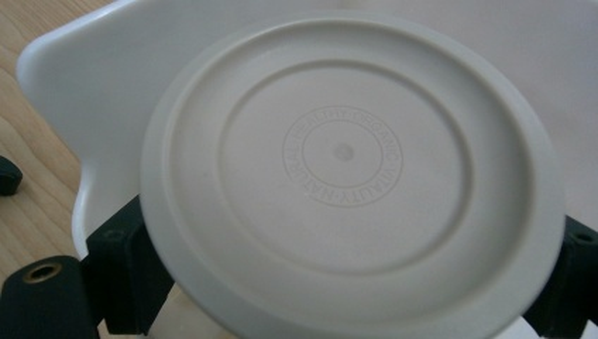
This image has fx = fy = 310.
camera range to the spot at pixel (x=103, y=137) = 9.3 cm.
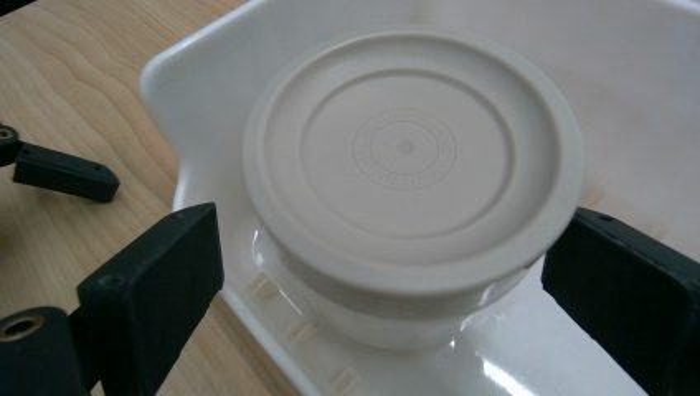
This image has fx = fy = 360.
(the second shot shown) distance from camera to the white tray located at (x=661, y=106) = 11.6 cm.
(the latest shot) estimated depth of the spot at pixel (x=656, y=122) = 12.0 cm.
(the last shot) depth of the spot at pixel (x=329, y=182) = 8.7 cm.
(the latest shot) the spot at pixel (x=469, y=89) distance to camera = 9.7 cm.
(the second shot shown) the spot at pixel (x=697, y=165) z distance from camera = 11.9 cm.
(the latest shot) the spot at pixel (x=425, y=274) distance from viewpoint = 7.0 cm.
